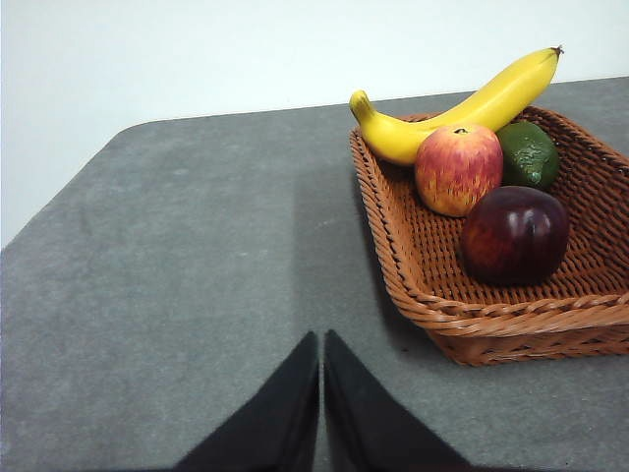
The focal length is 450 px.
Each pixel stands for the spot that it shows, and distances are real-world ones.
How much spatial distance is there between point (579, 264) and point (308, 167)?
0.297m

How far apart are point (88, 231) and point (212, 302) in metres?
0.183

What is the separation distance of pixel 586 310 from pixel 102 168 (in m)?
0.546

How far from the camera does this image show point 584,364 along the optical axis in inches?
9.98

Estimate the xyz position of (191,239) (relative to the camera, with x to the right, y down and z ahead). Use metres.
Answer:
(-0.117, 0.002, 0.400)

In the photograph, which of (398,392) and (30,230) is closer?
(398,392)

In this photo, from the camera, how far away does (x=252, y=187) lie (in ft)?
1.582

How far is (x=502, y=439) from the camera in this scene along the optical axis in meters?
0.220

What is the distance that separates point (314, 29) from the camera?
0.658 metres

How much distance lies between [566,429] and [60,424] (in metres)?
0.266

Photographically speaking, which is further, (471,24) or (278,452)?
(471,24)

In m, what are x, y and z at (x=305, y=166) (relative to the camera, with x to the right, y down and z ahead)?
(-0.019, -0.081, 0.518)

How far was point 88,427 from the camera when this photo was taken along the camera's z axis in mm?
244

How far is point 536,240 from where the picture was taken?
0.270m

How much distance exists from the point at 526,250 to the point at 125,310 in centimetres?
27.5

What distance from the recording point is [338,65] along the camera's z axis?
0.688 metres

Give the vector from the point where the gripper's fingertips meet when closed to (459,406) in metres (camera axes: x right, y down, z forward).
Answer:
(0.072, 0.060, 0.114)

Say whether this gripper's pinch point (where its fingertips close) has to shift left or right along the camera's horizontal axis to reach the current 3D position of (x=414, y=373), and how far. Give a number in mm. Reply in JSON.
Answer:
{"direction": "right", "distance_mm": 52}

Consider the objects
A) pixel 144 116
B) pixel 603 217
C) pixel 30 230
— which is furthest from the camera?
pixel 144 116

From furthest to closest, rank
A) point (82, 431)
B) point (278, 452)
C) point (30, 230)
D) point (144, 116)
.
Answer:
point (144, 116), point (30, 230), point (82, 431), point (278, 452)

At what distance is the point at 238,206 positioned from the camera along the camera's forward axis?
17.58 inches

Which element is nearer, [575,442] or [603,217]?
[575,442]

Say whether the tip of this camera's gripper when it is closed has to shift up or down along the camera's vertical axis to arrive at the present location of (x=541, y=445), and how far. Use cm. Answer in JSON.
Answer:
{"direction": "down", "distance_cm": 7.1}

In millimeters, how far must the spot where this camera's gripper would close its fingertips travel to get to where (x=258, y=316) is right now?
192

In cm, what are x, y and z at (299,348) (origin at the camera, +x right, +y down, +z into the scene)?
(-0.6, 2.8, 11.0)

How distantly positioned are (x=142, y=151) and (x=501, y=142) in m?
0.452

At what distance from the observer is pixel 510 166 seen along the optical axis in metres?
0.369
